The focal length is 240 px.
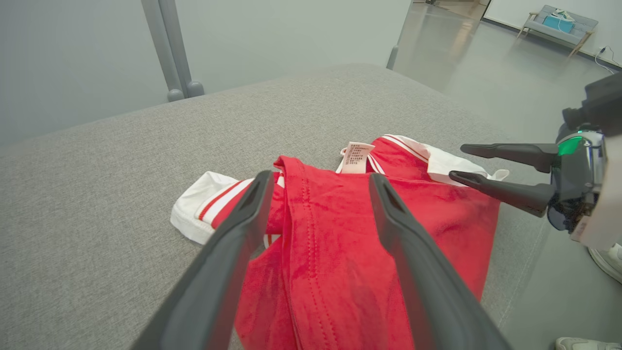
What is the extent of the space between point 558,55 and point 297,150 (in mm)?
3601

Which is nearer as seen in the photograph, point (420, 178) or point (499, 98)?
point (420, 178)

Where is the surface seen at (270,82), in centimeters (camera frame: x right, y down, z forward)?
(-7.4, -15.8, 43.7)

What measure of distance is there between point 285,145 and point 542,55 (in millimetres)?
3293

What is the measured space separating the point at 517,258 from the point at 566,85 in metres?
2.40

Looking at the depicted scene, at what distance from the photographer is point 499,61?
190.8cm

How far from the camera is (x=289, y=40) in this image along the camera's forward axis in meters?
0.73

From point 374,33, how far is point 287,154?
89.9 cm

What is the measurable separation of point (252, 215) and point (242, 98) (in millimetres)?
332

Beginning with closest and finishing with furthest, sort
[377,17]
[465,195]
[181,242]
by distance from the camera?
[181,242] < [465,195] < [377,17]

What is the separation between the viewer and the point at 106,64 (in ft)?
1.56

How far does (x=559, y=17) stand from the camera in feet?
7.17

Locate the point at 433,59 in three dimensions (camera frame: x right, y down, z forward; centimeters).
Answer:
(92.9, -81.9, 175.3)

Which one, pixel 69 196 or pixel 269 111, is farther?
pixel 269 111

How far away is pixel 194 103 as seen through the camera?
354 mm

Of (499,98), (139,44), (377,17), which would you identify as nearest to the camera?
(139,44)

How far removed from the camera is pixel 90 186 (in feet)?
0.70

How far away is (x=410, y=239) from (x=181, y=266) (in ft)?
0.57

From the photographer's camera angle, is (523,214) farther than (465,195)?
Yes

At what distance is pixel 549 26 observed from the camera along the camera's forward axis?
2280mm

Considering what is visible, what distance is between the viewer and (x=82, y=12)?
407 millimetres

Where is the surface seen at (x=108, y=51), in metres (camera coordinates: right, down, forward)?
(-0.417, -0.240, 0.466)

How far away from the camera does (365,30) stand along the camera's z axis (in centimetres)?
90.4
